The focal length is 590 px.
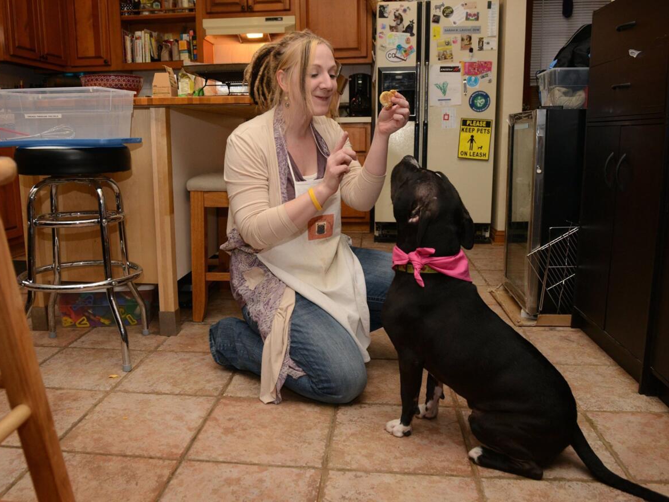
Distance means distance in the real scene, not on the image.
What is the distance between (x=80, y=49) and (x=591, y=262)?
4812 millimetres

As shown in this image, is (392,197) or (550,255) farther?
(550,255)

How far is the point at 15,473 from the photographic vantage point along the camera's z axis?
1371mm

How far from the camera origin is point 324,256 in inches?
72.9

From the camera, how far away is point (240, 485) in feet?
4.31

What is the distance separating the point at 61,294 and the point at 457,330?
70.5 inches

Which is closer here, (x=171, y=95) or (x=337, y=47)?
(x=171, y=95)

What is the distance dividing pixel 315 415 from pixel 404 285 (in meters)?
0.50

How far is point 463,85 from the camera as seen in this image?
4224 millimetres

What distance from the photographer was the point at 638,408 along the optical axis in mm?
1713

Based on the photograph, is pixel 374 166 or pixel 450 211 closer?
pixel 450 211

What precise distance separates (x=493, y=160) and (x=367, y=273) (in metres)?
2.70

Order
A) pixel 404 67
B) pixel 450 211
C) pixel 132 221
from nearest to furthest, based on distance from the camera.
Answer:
pixel 450 211 → pixel 132 221 → pixel 404 67

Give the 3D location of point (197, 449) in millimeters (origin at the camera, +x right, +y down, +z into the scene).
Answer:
(-346, 500, 1474)

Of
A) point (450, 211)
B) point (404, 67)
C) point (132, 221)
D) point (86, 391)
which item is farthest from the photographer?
point (404, 67)

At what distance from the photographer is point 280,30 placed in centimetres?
476

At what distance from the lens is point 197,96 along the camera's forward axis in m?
2.53

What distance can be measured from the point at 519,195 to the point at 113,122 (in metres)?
1.79

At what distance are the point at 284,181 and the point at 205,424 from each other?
0.75 meters

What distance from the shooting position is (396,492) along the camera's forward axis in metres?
1.29

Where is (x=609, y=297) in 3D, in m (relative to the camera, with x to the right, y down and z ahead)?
(0.97, 0.16, 2.07)

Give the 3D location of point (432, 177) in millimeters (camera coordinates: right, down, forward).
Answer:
(234, -176, 1407)

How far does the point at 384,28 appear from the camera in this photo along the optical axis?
4.23 m
